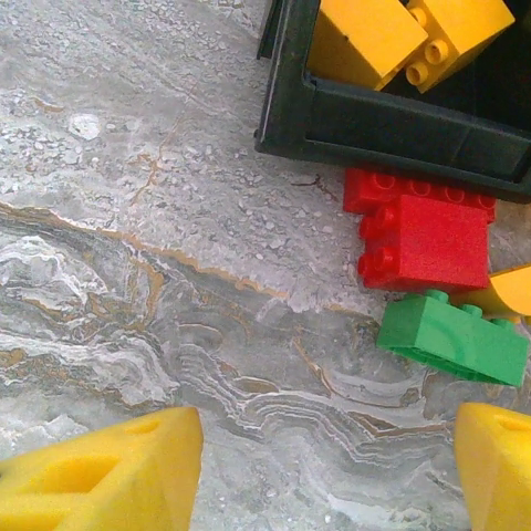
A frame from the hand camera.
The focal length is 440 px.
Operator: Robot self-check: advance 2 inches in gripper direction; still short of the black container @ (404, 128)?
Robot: Yep
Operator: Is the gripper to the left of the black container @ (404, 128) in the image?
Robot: Yep
